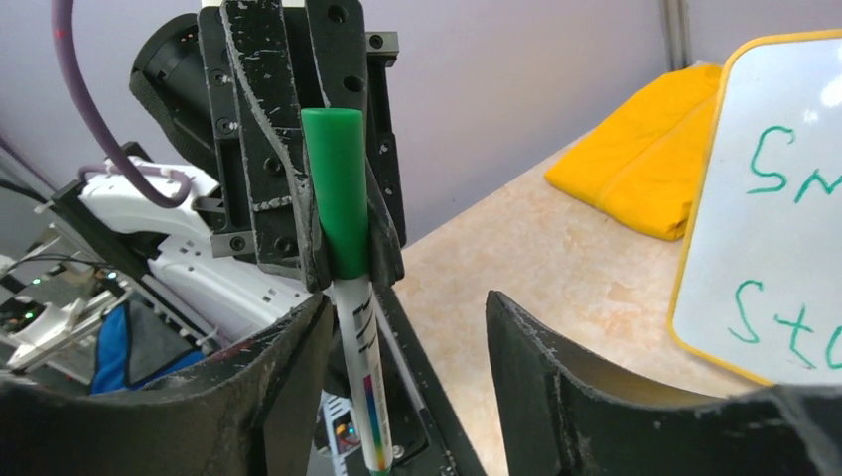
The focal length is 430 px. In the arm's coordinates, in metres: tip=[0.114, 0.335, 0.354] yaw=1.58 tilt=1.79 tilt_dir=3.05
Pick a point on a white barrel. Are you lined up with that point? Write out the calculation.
White barrel: pixel (362, 377)
Spot straight below the gripper: (409, 299)
Offset right in the picture ~ -0.013 m
Offset up in the picture ~ -0.029 m
Picture right, in the arm's axes = (cos(yaw), sin(yaw)) = (cos(1.58), sin(1.58)) = (-0.009, 1.000)
Picture up, in the arm's axes = (-sin(yaw), cos(yaw)) = (-1.000, -0.009)
Move = offset right * picture right + offset up * picture up = -0.013 * (-0.009, 1.000) + (-0.029) * (-1.000, -0.009) = (0.029, -0.013) m
New position = tip + move = (0.114, 0.335) + (0.029, -0.013) = (0.143, 0.322) m
Distance to move = sqrt(0.029**2 + (-0.013)**2) = 0.032 m
Lined up (within 0.02 m)? 0.032 >= 0.02, so no
